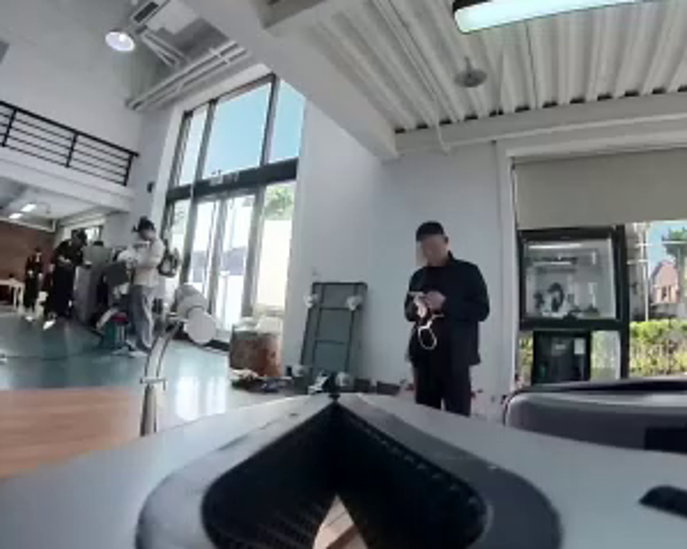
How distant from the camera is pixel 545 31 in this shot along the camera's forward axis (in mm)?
1753

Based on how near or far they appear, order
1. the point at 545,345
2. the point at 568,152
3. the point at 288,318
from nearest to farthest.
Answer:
the point at 545,345
the point at 568,152
the point at 288,318

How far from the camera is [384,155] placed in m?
3.379

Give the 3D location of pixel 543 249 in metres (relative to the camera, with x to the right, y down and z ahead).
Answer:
(1.854, -0.199, 2.981)

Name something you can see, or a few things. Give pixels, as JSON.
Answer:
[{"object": "lamp", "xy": [152, 380]}]

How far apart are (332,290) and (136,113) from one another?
605.2 cm

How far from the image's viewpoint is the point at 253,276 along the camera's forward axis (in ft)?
15.573

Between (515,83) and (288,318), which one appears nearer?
(515,83)

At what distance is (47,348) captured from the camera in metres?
3.281

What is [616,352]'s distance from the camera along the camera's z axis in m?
2.633

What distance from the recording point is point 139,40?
517.6 cm

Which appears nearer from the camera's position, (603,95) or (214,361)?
(603,95)

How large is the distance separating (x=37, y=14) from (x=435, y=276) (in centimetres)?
781.1

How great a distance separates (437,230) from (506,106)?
1.585 meters

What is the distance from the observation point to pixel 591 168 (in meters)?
2.740

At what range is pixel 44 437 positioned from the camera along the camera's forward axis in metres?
0.712

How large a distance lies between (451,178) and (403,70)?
1.196 m

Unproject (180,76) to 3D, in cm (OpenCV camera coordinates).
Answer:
(-297.5, -354.0, 529.2)
